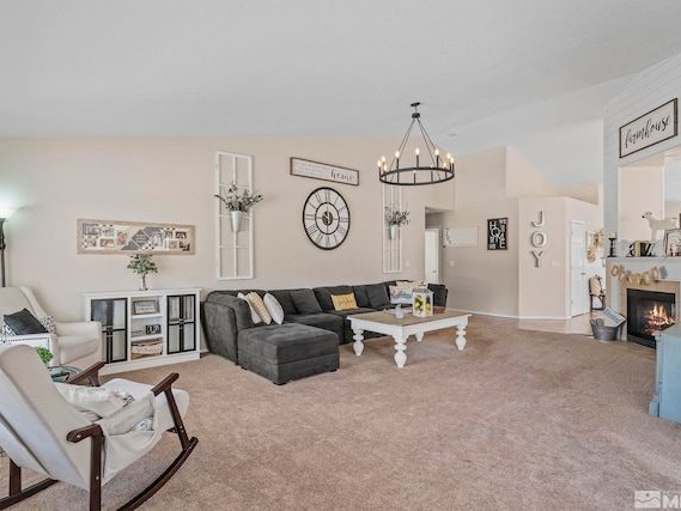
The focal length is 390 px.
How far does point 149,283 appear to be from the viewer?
465 cm

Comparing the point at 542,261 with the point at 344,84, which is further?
the point at 542,261

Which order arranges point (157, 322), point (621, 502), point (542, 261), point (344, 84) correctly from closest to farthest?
point (621, 502) → point (344, 84) → point (157, 322) → point (542, 261)

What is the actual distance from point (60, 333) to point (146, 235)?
1398mm

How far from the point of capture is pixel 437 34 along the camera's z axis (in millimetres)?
3163

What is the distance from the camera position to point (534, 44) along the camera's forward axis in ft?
11.8

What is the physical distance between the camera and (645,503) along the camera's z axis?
204 centimetres

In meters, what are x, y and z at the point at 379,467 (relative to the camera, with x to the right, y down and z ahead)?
(0.23, 1.25, 2.32)

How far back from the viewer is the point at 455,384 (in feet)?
12.6

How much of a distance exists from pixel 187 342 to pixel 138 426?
9.45 feet

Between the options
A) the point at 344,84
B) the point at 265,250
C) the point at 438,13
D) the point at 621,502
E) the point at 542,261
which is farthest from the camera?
the point at 542,261

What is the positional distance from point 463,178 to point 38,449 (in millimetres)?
8761

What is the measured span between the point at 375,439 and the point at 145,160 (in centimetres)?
404

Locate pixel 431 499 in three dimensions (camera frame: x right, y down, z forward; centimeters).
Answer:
(46, 125, 203)

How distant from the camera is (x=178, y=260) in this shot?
4890 millimetres

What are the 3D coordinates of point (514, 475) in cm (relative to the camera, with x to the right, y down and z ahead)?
(98, 125, 226)

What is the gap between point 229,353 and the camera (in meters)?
4.53

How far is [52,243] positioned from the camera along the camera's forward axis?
13.3 ft

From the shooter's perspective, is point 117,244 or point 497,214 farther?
point 497,214

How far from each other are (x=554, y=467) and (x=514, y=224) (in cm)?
649

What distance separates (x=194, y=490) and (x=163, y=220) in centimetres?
347

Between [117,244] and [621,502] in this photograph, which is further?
[117,244]

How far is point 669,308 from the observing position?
5097 millimetres
